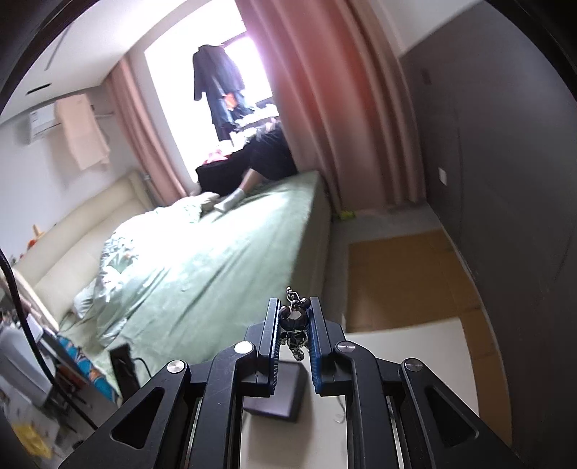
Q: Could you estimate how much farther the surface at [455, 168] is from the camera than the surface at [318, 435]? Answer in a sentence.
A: Depth-wise, the surface at [455, 168] exceeds the surface at [318, 435] by 57.7 cm.
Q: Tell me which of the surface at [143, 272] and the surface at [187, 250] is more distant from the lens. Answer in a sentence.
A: Comparing how far the surface at [143, 272] and the surface at [187, 250] are from the camera, the farther is the surface at [187, 250].
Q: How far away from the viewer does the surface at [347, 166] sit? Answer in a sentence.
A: From the viewpoint of this photo, the surface at [347, 166] is 148.1 cm away.
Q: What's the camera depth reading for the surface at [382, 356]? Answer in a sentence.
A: The surface at [382, 356] has a depth from the camera of 37.2 cm.
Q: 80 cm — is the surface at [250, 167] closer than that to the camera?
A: No.
